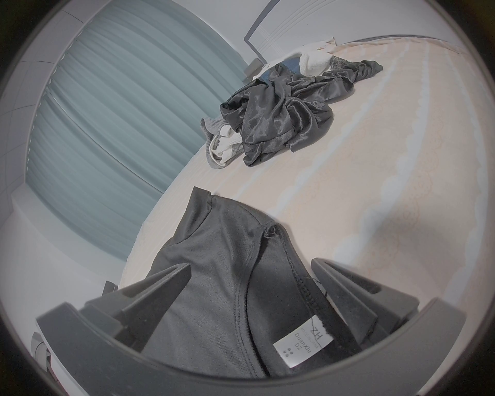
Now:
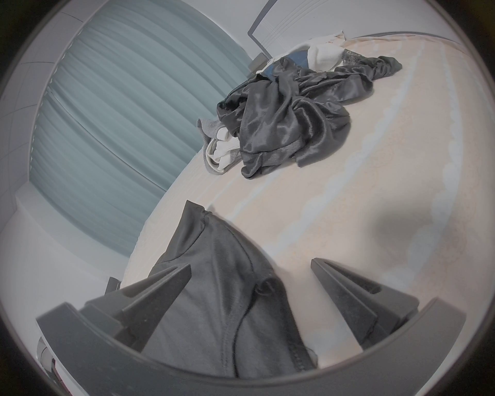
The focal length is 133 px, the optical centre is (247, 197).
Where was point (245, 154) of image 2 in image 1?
[247, 145]
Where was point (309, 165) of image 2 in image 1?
[300, 150]
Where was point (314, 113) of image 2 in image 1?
[303, 110]
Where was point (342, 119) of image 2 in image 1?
[325, 113]
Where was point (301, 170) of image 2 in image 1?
[294, 154]
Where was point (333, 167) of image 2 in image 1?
[318, 148]
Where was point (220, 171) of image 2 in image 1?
[222, 164]
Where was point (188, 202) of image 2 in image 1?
[195, 188]
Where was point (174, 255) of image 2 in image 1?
[182, 237]
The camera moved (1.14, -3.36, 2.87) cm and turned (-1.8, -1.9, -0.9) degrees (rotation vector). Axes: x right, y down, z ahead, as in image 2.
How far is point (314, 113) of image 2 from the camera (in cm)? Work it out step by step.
In image 1: (303, 110)
Lens distortion: too large to triangulate
Estimated depth ≈ 11.4 cm
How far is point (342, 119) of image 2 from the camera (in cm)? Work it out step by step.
In image 1: (325, 113)
Lens distortion: too large to triangulate
Estimated depth ≈ 11.2 cm
